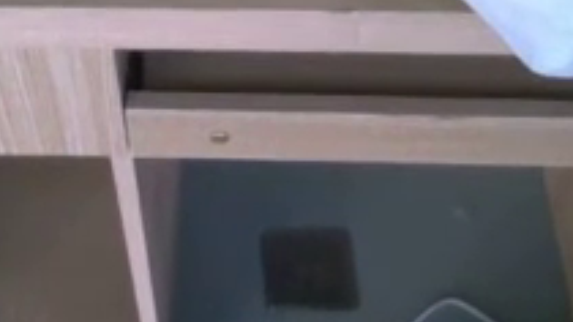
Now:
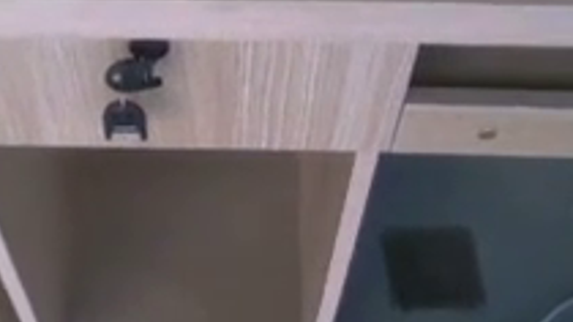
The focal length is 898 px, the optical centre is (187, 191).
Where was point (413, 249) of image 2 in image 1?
[289, 251]
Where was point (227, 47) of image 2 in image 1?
out of view
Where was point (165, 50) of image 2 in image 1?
out of view
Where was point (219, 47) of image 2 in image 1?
out of view
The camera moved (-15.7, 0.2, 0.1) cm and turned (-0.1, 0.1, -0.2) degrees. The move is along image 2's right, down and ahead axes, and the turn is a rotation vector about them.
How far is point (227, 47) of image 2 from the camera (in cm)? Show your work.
In image 1: out of view, so can't triangulate
Estimated depth ≈ 45.9 cm
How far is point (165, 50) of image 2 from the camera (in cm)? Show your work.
In image 1: out of view, so can't triangulate
Estimated depth ≈ 45.7 cm
